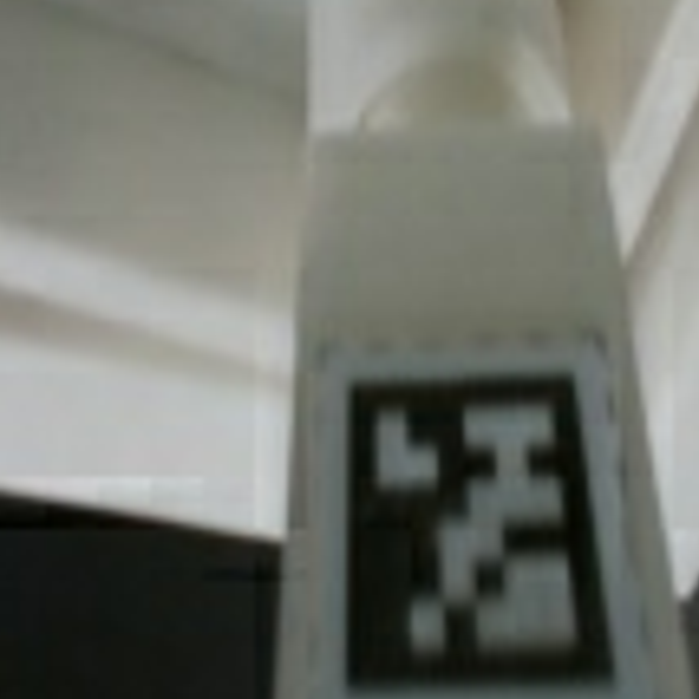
What's nearer the camera in this picture, point (454, 597) or point (62, 506)?
a) point (454, 597) b) point (62, 506)
=> a
What's nearer the camera in this picture, point (120, 623) or point (578, 669)?
a) point (578, 669) b) point (120, 623)
=> a
Tell me how far into the scene point (323, 303) sits, measured from the camera.
a) 0.02m b) 0.10m c) 0.05m
=> b
distance from camera to point (591, 349)?
a) 0.06m b) 0.09m
=> b
What is the depth value of point (623, 356)?
a) 0.04m b) 0.02m c) 0.06m d) 0.09m
=> d
